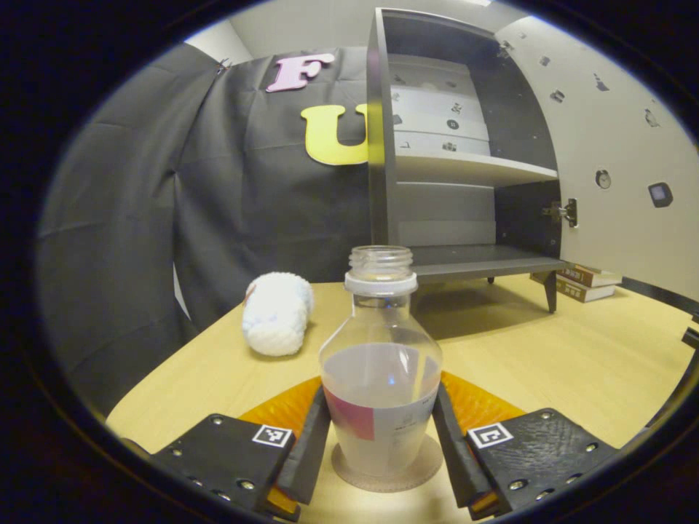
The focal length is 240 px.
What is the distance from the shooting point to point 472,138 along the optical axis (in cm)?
55.1

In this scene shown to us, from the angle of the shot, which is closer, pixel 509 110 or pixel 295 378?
pixel 295 378

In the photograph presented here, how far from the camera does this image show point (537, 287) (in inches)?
19.87

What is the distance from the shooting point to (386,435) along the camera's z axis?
0.289 ft

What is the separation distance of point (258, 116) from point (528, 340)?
114.9 centimetres

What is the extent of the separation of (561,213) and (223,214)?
0.990 meters

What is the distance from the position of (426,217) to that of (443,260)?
214mm

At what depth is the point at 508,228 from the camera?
50.9 centimetres

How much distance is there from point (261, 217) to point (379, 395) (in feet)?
2.620

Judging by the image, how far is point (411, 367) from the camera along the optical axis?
0.089m

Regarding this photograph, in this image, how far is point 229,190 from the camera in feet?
2.448

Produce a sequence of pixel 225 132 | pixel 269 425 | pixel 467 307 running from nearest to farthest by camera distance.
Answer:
pixel 269 425 < pixel 467 307 < pixel 225 132

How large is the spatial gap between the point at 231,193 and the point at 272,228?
231 mm

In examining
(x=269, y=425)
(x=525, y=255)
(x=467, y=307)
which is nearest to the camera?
(x=269, y=425)

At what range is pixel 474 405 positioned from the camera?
80 millimetres

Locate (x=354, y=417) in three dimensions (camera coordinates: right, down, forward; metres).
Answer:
(-0.001, 0.085, 0.090)

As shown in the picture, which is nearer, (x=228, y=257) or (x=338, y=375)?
(x=338, y=375)

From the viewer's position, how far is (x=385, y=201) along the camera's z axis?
33.2cm

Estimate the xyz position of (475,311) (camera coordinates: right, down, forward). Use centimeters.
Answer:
(27.2, 12.3, 44.5)

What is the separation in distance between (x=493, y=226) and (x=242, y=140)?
3.111ft

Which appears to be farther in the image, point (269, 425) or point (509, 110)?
point (509, 110)

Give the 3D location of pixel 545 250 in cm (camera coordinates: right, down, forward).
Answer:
(42.3, -3.1, 37.3)

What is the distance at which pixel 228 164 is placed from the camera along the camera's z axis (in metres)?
0.728
